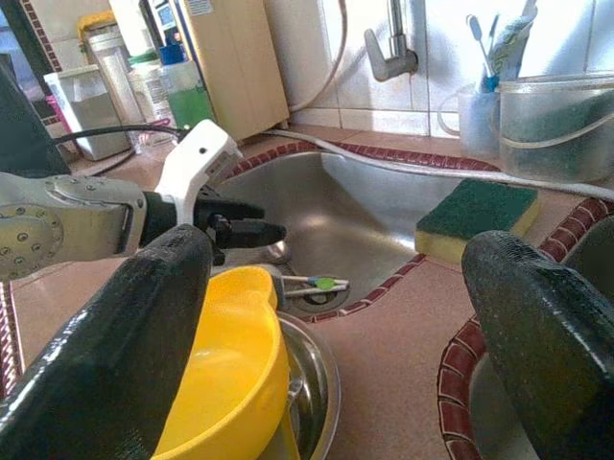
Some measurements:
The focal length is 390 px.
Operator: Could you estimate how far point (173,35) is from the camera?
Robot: The depth is 661 millimetres.
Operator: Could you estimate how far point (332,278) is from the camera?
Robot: The depth is 572 millimetres.
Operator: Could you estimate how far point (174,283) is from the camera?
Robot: The depth is 74 millimetres.
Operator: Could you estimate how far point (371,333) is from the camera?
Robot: The depth is 253 millimetres.
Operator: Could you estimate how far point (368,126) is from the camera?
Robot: The depth is 651 millimetres.
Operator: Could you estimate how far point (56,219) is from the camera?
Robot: The depth is 234 millimetres.
